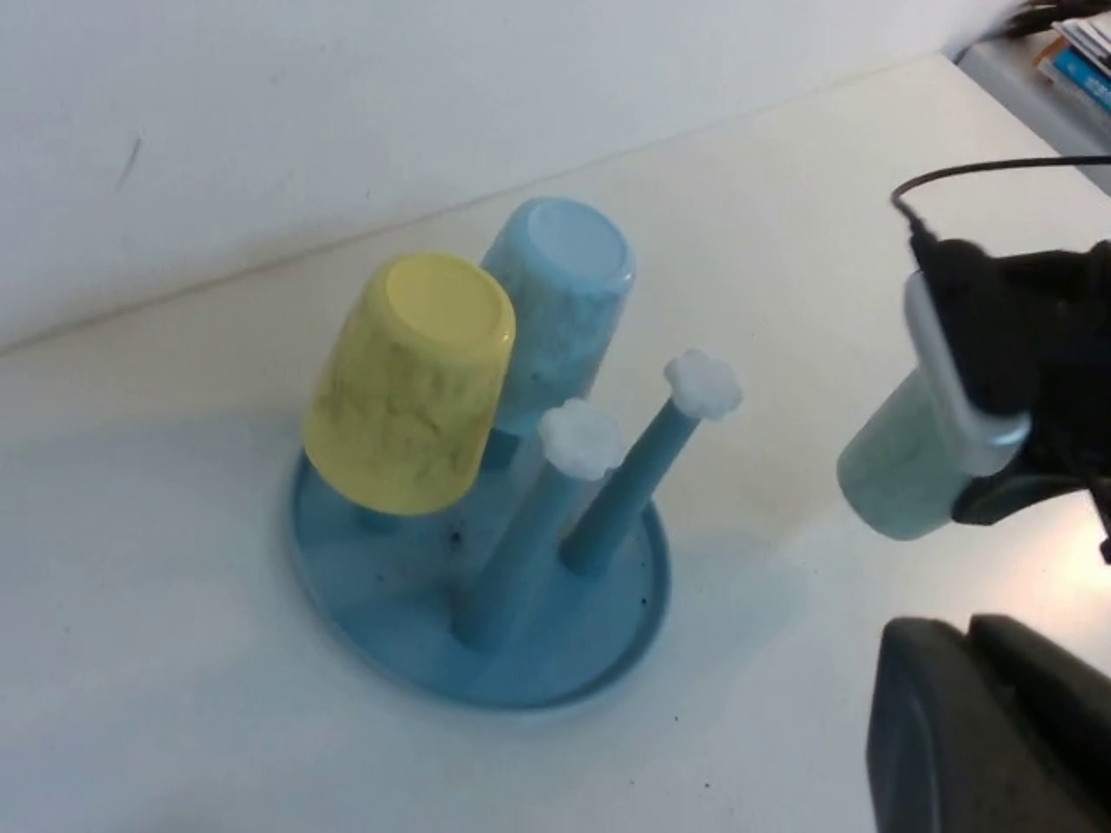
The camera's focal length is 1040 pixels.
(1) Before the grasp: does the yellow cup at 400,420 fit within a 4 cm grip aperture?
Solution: nope
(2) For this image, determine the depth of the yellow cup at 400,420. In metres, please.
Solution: I'd estimate 0.384 m.
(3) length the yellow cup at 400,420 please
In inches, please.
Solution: It's 4.0 in long.
